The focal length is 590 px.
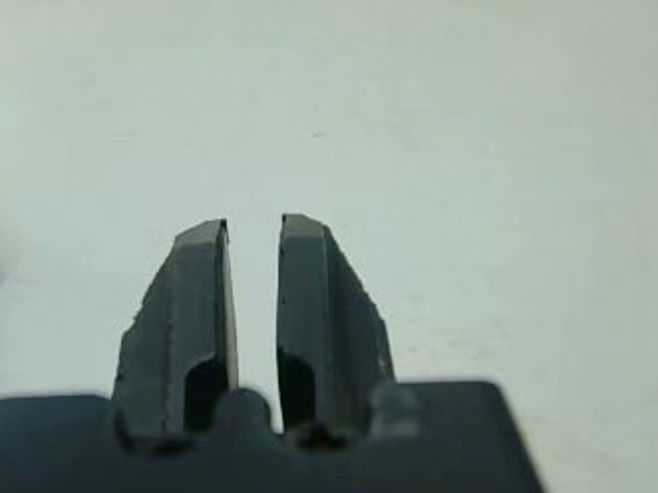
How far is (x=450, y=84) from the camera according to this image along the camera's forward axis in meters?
0.39

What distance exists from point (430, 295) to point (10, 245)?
162 millimetres

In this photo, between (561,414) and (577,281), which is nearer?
(561,414)

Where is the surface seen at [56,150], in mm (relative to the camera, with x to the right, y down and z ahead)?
(-142, -50, 294)

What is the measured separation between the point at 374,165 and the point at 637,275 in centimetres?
11.9

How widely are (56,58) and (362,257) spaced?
321mm

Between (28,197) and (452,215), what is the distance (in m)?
0.19

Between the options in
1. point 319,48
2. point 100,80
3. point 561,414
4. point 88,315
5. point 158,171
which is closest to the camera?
point 561,414

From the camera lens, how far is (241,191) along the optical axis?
0.26 m

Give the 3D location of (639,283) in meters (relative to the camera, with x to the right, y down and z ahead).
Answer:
(0.106, 0.013, 0.217)

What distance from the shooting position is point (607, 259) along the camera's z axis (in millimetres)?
229

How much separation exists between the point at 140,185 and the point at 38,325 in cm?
9.7

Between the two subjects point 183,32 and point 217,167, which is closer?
point 217,167

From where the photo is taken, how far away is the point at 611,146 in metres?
0.31

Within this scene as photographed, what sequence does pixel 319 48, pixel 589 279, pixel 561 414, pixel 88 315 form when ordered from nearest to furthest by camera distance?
pixel 561 414, pixel 88 315, pixel 589 279, pixel 319 48

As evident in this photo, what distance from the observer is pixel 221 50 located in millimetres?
441

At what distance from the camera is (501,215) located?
0.25 metres

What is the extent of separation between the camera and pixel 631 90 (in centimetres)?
37.9

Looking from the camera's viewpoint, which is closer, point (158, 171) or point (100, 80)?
point (158, 171)

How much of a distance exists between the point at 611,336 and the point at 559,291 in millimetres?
24

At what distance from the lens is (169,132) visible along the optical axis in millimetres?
315

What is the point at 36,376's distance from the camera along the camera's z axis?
0.17m

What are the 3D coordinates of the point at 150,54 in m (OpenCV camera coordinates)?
(-0.133, -0.143, 0.429)
